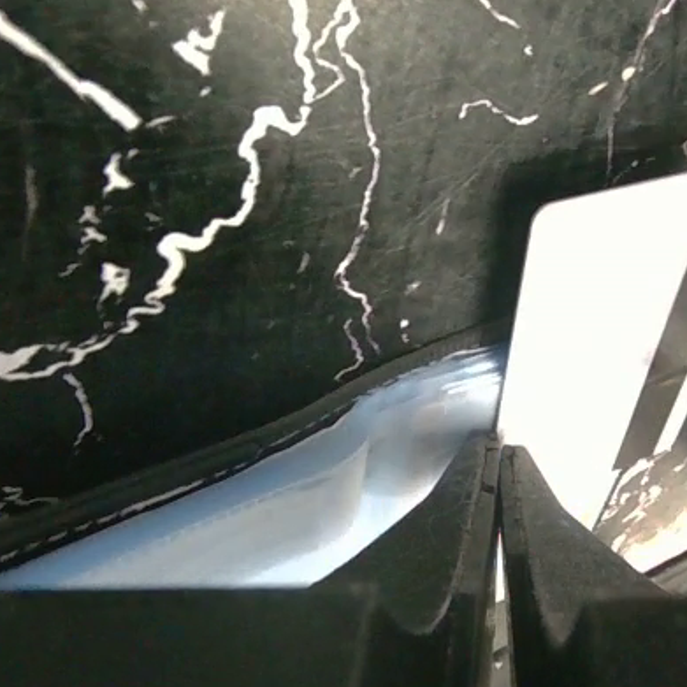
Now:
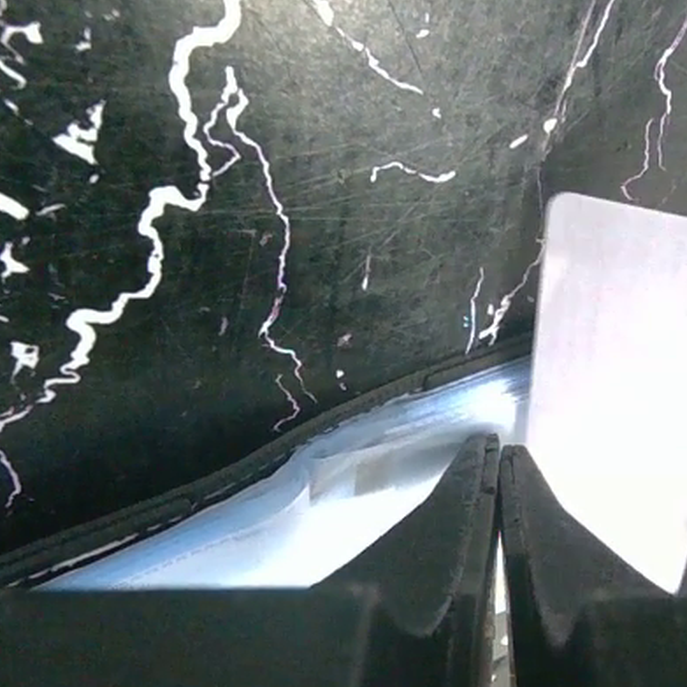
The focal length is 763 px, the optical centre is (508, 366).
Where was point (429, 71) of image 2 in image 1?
[528, 5]
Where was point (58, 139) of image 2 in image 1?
[177, 45]
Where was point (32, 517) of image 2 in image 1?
[98, 458]
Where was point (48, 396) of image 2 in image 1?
[130, 326]
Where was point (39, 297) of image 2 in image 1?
[136, 217]
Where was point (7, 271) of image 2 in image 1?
[110, 185]
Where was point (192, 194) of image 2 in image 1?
[294, 116]
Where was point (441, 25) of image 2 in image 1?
out of view
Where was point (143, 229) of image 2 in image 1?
[243, 150]
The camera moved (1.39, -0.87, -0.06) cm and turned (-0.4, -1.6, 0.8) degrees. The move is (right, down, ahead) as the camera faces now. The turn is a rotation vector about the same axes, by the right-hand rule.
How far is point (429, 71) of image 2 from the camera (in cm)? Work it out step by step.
Same point in image 1: (528, 5)
Lens distortion: small
Without the rotation = (528, 5) rotated by (0.4, 1.6, -0.8) degrees = (544, -2)
Disparity in x = 544 − 429 = 115 px
Pixels from centre = 544 − 508 = 36 px
Depth = (focal length × move right − pixels from centre × move ahead) ÷ disparity = (763 × 1.39 − 36 × (-0.06)) ÷ 115 = (1060.57 − (-2.16)) ÷ 115 = 1062.73 ÷ 115 = 9.2 cm
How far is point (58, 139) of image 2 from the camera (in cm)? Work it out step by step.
Same point in image 1: (177, 45)
Lens distortion: small
Without the rotation = (177, 45) rotated by (0.4, 1.6, -0.8) degrees = (197, 47)
Disparity in x = 197 − 58 = 139 px
Pixels from centre = 197 − 508 = -311 px
Depth = (focal length × move right − pixels from centre × move ahead) ÷ disparity = (763 × 1.39 − (-311) × (-0.06)) ÷ 139 = (1060.57 − 18.66) ÷ 139 = 1041.91 ÷ 139 = 7.5 cm
